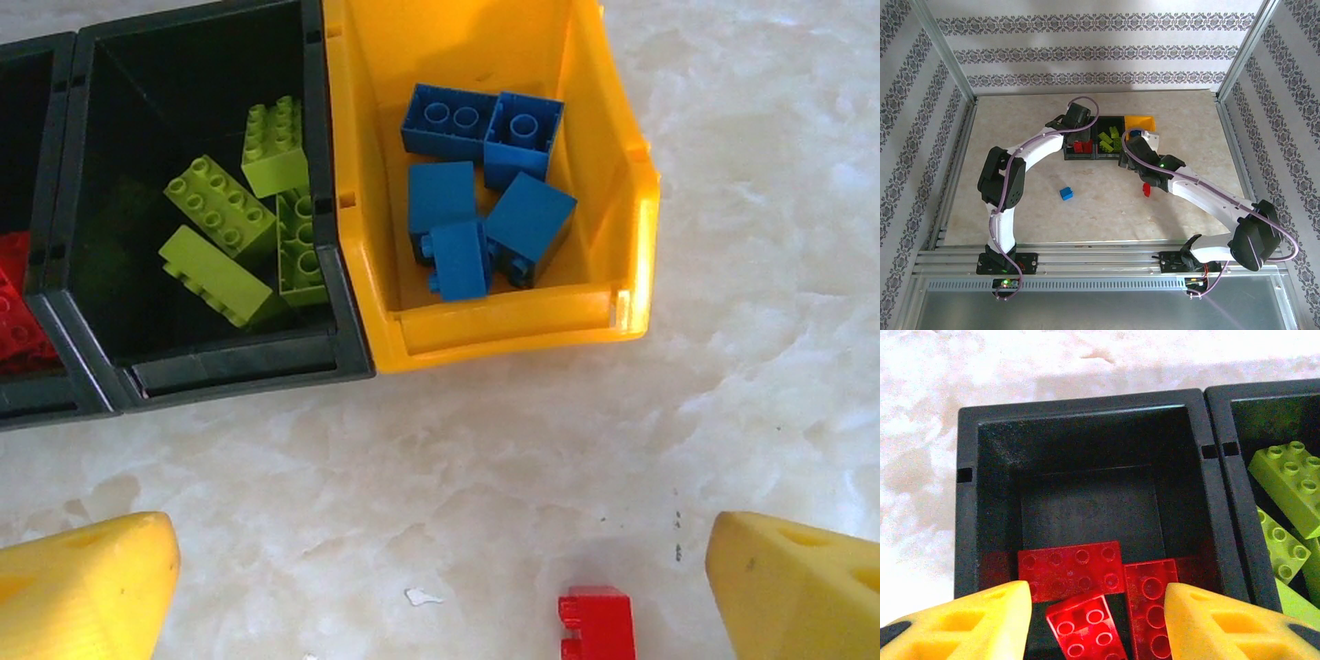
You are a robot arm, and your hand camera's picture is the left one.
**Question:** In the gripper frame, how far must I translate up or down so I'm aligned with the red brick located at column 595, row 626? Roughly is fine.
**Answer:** 0.11 meters down

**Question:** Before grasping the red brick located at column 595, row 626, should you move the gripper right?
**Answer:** yes

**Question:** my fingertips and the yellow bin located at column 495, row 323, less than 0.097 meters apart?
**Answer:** no

